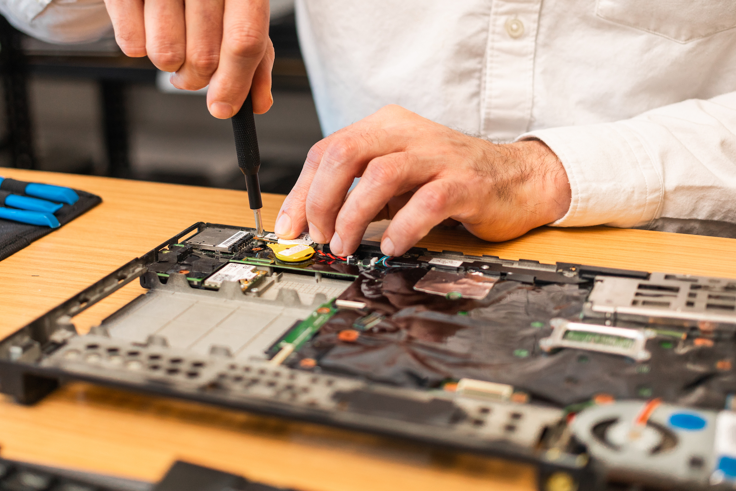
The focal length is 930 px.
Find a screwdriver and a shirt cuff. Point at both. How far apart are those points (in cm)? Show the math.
Screwdriver: at (249, 158), depth ≈ 52.9 cm
Shirt cuff: at (606, 174), depth ≈ 53.9 cm
Gap across the image ≈ 20.6 cm
Depth gap = 53.9 − 52.9 = 1.0 cm
Straight-line distance = √(gap across the image² + depth gap²) = √(20.6² + 1.0²) = 20.6 cm
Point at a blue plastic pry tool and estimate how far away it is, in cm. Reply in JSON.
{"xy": [5, 212], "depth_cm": 57.8}
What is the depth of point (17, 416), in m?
0.381
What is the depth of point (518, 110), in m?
0.647
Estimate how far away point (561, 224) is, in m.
0.551
